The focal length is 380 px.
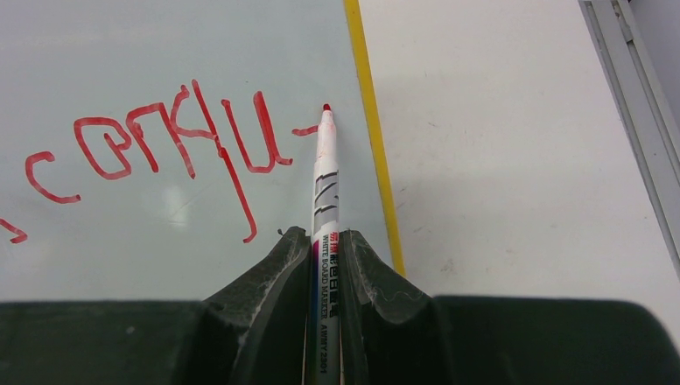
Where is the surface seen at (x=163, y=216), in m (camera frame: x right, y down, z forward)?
(-0.081, 0.011, 0.172)

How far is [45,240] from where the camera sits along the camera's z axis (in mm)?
167

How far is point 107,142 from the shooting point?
0.511ft

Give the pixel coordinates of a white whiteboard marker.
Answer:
(324,178)

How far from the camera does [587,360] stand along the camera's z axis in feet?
0.098

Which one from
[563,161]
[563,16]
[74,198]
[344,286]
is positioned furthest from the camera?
[563,16]

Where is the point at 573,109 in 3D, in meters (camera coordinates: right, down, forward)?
(0.228, -0.081, 0.372)

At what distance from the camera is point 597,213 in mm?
330

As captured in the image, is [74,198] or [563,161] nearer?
[74,198]

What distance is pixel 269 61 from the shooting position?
0.157 m

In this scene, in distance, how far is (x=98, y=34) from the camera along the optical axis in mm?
142

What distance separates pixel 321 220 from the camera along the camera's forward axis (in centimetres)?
13.0

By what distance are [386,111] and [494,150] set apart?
0.359 ft

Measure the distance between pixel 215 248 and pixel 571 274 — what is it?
0.925 ft

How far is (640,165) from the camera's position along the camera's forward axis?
36.7 centimetres

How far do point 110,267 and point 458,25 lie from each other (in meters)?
0.406

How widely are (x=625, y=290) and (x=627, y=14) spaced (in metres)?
0.335

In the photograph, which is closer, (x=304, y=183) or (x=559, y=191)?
(x=304, y=183)

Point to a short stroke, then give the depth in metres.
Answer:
(305, 130), 0.171 metres
